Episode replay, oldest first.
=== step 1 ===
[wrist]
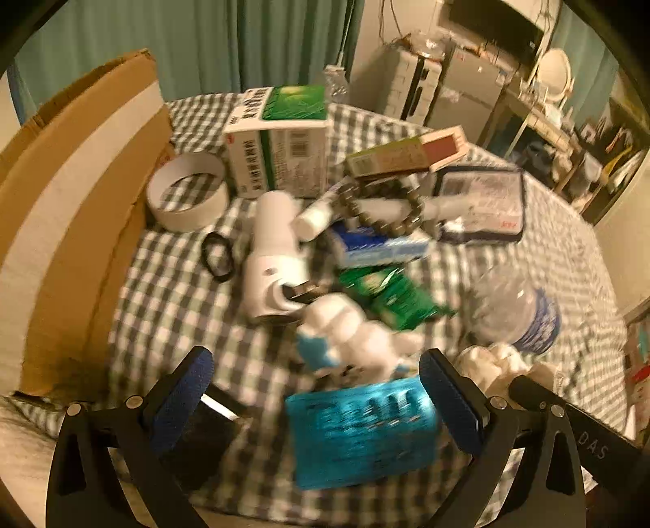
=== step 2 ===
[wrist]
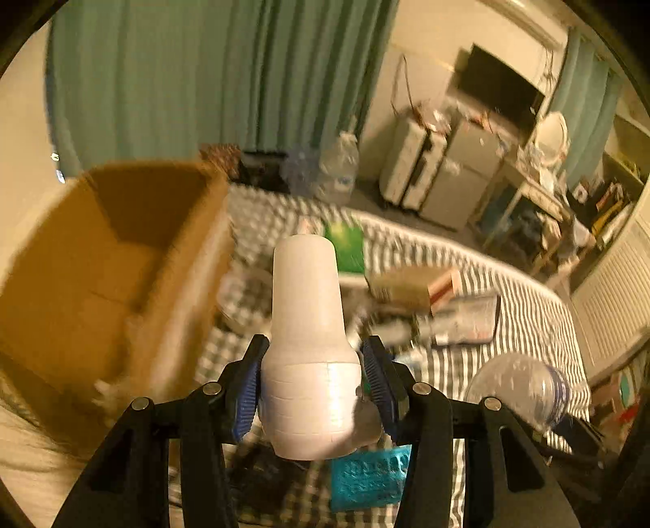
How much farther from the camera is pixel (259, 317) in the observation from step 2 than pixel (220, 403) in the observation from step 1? 14.3 centimeters
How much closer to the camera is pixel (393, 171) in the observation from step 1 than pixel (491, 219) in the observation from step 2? 136.3 centimeters
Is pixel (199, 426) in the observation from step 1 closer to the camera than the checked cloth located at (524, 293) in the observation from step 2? yep
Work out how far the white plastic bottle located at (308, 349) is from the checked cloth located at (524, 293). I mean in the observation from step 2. 51.0 centimeters
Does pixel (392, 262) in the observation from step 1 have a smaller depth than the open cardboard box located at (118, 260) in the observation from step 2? yep
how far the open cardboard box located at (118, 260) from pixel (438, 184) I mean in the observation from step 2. 165.1 centimeters
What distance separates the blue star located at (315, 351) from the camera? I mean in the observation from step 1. 13.2 centimeters
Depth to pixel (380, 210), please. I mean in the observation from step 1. 17.9 centimeters
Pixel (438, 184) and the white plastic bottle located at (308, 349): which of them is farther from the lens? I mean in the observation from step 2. pixel (438, 184)
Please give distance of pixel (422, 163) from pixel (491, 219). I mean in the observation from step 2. 79.1 centimeters
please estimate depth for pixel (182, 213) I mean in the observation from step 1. 17.8 centimeters
